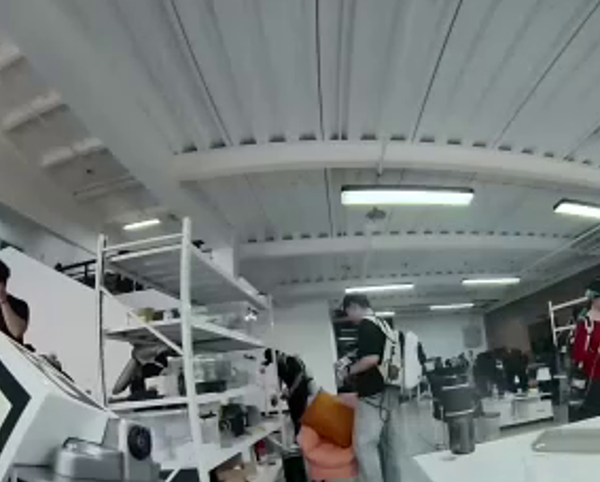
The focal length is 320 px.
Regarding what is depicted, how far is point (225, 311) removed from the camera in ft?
9.667

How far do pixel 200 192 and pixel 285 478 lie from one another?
2.976m

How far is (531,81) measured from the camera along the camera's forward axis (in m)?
1.925

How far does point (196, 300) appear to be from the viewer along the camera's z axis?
124.45 inches

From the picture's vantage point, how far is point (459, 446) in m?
0.742

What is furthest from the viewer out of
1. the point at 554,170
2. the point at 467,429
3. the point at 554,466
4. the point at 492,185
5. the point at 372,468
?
the point at 492,185

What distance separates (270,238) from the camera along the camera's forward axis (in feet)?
15.357

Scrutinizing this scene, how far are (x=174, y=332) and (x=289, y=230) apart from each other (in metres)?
2.575

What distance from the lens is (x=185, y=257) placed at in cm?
195.9

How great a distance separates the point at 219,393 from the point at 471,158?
2.701m

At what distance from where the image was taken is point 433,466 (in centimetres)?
68.5

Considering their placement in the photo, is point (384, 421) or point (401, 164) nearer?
point (384, 421)

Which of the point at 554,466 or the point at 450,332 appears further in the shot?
the point at 450,332

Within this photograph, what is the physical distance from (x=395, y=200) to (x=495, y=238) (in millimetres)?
2426

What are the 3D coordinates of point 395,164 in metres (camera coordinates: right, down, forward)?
(0.763, -0.674, 2.763)

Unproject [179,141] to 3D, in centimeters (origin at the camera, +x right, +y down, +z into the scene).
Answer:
(-98.2, -81.4, 282.8)

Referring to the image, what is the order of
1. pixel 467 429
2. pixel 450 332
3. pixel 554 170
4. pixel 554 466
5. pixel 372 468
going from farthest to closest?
pixel 450 332
pixel 554 170
pixel 372 468
pixel 467 429
pixel 554 466

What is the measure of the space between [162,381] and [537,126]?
3367mm

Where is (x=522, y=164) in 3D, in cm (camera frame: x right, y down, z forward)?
(192.3, -84.7, 257.6)

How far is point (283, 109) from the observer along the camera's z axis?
2.533m

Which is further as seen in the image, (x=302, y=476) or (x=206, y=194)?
(x=206, y=194)

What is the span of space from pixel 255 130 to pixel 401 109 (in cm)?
112.1

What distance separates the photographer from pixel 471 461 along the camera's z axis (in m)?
0.646
